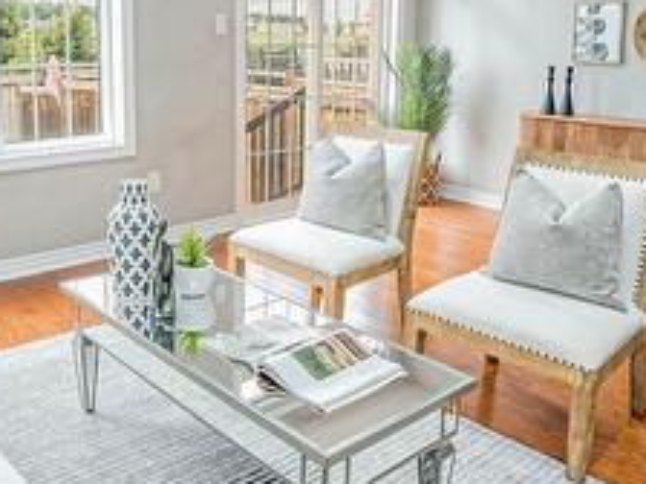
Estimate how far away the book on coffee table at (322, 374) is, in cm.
177.4
